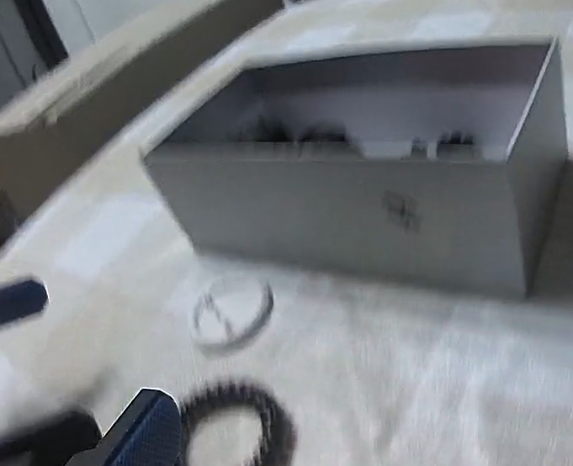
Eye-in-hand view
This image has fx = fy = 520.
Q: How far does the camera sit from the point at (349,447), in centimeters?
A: 16.1 cm or so.
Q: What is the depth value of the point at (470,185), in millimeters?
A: Depth: 153 mm.
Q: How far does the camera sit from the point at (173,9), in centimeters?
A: That's 76.0 cm.
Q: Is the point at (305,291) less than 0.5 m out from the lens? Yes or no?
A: Yes.
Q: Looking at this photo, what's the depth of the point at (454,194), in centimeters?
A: 15.9 cm or so.
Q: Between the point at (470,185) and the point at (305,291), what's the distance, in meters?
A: About 0.097 m.
